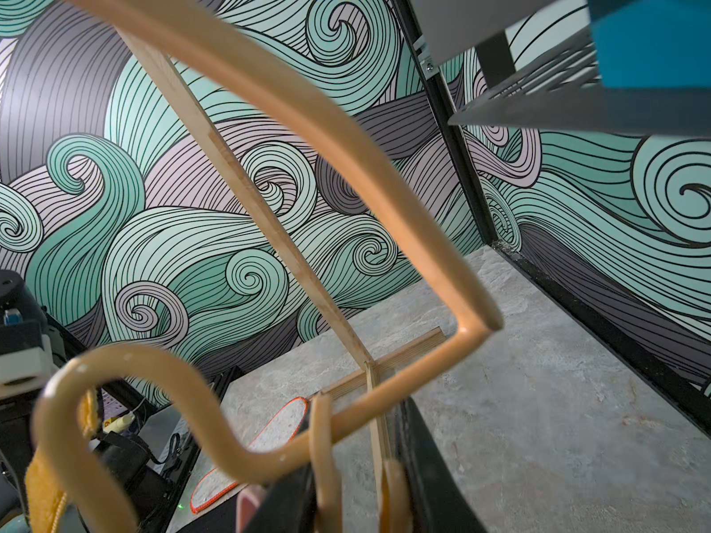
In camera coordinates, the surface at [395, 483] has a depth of 7.1cm.
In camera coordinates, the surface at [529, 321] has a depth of 44.8cm.
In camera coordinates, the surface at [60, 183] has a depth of 64.4cm.
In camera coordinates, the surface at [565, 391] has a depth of 34.7cm.
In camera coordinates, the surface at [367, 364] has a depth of 50.6cm.
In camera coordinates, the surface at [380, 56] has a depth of 57.3cm.
